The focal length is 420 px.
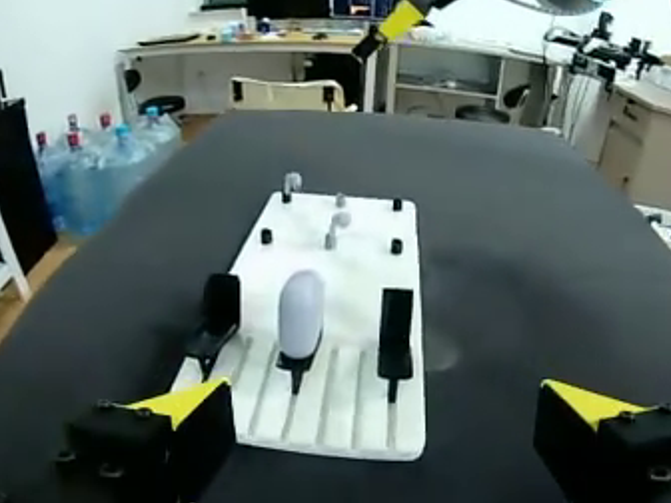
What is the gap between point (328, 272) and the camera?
0.353 meters

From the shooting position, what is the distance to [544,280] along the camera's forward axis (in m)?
0.351

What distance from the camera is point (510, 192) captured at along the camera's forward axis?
498mm

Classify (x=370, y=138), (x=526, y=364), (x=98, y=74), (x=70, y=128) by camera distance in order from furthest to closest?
(x=98, y=74)
(x=70, y=128)
(x=370, y=138)
(x=526, y=364)

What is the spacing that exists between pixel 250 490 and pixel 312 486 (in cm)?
3.4

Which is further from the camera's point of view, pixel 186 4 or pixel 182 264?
pixel 186 4

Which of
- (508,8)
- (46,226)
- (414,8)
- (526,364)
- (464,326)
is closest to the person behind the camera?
(526,364)

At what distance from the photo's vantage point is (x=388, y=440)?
0.220 meters

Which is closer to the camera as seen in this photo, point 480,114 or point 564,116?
point 480,114

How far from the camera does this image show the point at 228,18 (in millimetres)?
2649

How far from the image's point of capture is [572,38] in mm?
1893

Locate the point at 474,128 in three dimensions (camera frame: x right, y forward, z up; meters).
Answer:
(0.253, 0.720, 0.226)

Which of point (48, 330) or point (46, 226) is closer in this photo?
point (48, 330)

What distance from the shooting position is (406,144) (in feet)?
2.075

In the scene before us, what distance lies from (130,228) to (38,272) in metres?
1.555

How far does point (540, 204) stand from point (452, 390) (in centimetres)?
31.9

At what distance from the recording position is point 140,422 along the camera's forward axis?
0.076 meters

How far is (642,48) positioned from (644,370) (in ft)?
6.767

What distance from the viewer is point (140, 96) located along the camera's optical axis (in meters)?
2.677

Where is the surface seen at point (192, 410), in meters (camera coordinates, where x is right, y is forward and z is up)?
(-0.034, 0.090, -0.037)

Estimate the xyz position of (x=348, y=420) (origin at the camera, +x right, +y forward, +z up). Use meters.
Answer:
(0.006, 0.233, -0.099)

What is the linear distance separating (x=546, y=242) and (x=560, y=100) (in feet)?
7.622

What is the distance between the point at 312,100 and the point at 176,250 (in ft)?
4.143
